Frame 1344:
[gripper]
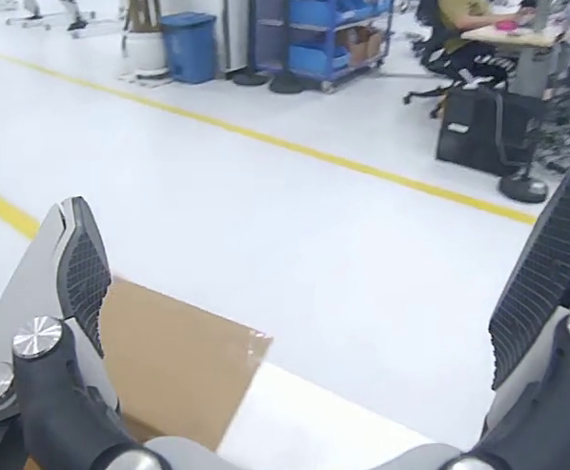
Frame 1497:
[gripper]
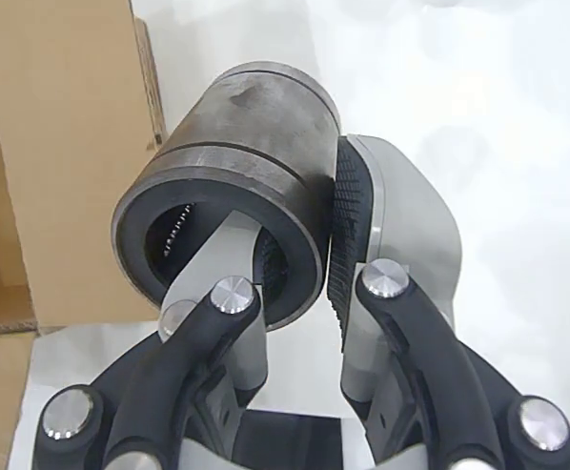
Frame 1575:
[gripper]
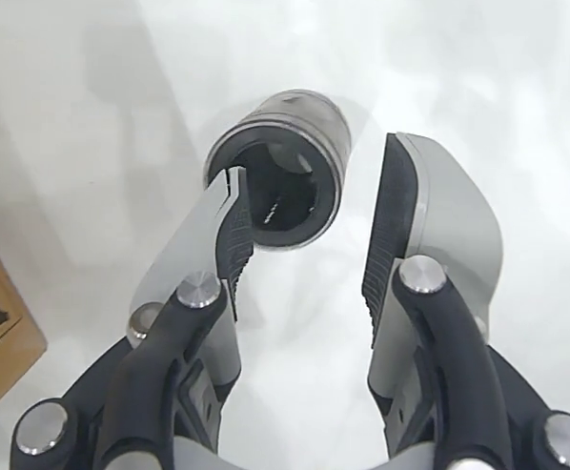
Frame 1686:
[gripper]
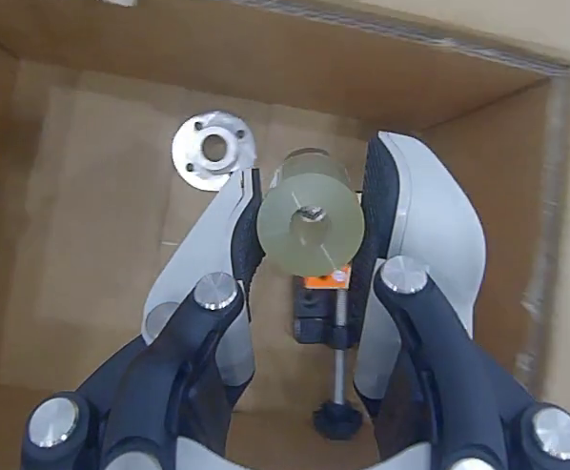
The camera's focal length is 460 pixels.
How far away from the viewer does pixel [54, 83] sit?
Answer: 0.32 metres.
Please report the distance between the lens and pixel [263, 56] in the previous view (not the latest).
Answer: 0.22 metres.
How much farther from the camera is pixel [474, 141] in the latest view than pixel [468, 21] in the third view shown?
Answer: 0.07 metres.
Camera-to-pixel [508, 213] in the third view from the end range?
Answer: 0.32 metres.
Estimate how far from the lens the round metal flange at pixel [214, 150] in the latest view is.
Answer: 0.33 metres.
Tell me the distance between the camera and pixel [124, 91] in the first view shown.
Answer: 3.33 metres.
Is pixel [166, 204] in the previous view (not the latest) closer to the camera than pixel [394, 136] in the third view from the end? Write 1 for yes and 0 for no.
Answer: 1
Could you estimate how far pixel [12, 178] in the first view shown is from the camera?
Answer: 2.24 metres.
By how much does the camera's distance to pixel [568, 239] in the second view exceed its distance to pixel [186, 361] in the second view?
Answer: 0.22 metres.
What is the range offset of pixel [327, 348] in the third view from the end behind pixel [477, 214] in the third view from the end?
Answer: 0.08 metres.
